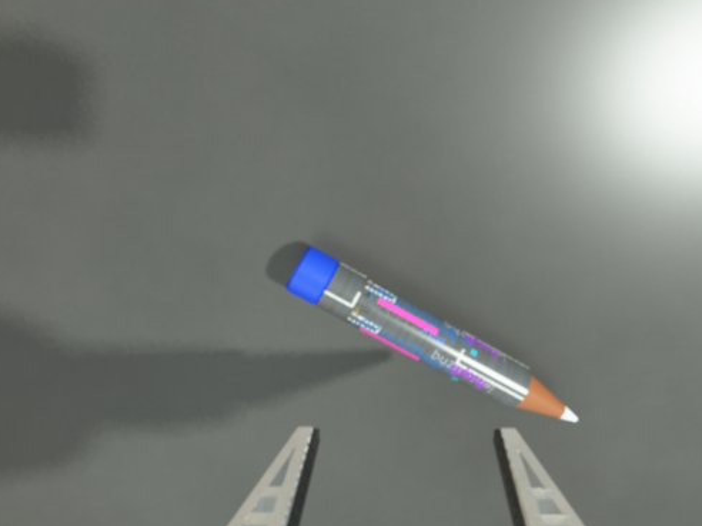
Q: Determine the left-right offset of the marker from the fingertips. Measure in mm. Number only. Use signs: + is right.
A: 5
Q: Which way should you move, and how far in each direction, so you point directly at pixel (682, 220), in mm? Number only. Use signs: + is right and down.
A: [98, -49]
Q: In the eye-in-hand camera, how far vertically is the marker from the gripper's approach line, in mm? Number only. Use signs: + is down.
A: -13
